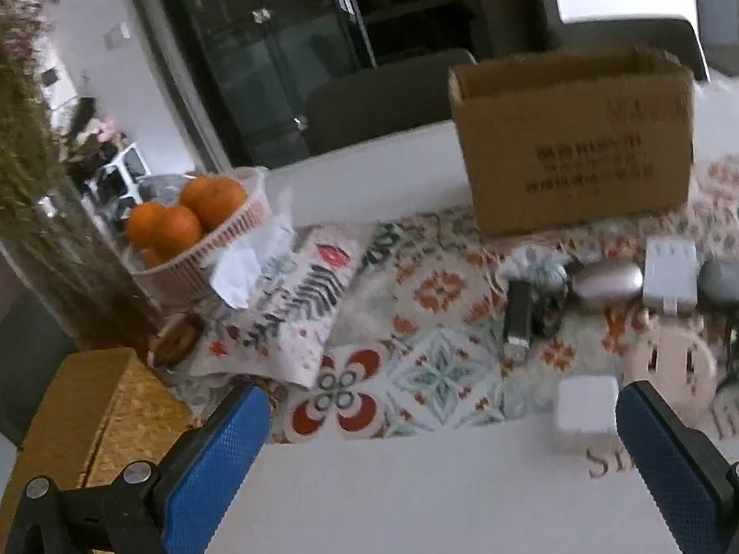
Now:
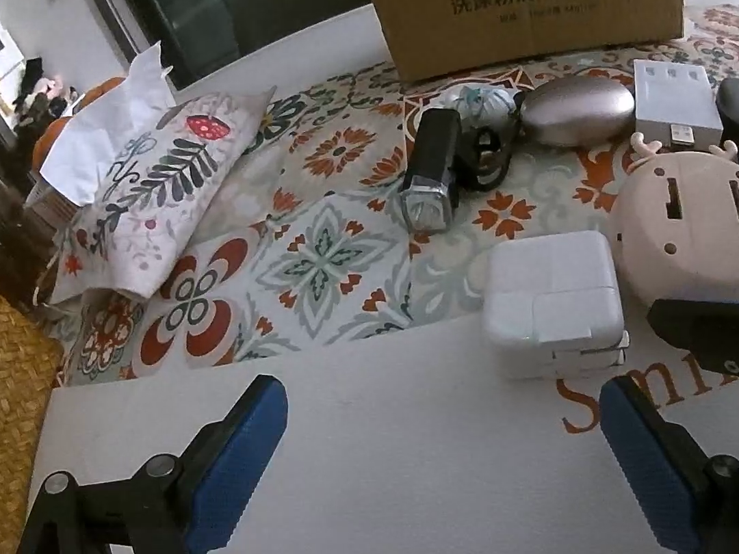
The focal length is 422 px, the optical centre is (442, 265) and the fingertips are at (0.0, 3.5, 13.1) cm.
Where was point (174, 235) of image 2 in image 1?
[321, 343]
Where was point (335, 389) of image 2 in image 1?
[460, 455]
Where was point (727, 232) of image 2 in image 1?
[678, 379]
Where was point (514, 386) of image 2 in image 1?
[565, 454]
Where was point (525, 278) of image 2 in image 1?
[574, 400]
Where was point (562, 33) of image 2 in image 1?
[599, 207]
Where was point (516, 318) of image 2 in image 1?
[570, 421]
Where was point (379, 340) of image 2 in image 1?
[486, 427]
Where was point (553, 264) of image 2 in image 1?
[589, 393]
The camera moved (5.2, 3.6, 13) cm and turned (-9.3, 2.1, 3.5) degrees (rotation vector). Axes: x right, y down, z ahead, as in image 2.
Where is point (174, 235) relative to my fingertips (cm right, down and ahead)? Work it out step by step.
Match in image 1: (321, 343)
Lens distortion: too large to triangulate
Depth by eye: about 22.5 cm
Right of the camera: about -16.8 cm
Down from the camera: about -1.9 cm
From the fingertips = (right, down, depth) - fingertips = (-16.8, -1.9, 22.5) - (0.0, 3.5, 13.1) = (-16.8, -5.4, 9.4) cm
Between the fingers? no
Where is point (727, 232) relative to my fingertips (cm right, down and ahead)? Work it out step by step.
Match in image 1: (678, 379)
Lens distortion: too large to triangulate
Depth by eye: about 11.6 cm
Right of the camera: about 9.4 cm
Down from the camera: about -1.1 cm
From the fingertips = (right, down, depth) - fingertips = (9.4, -1.1, 11.6) - (0.0, 3.5, 13.1) = (9.4, -4.6, -1.5) cm
Between the fingers? no
